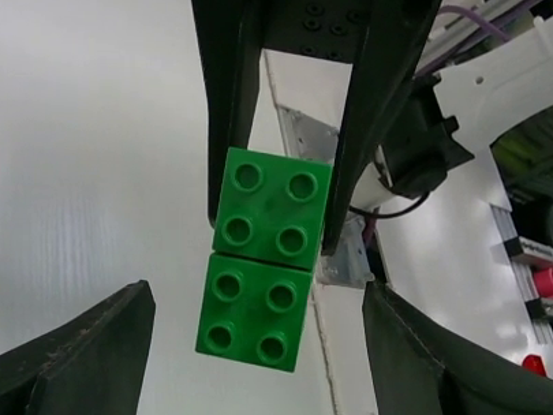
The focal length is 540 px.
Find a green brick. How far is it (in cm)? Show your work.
Position in the image: (251, 324)
Edges: (203, 303), (302, 323)
Size in the image = sqrt((302 - 203)**2 + (323 - 303)**2) = 101 px
Physical size ~ 3.0 cm
Distance from the camera = focal length * physical size / size in the image = 540 * 3.0 / 101 = 16.0 cm
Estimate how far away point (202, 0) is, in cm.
15.2
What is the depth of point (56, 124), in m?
0.373
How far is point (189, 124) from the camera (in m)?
0.469
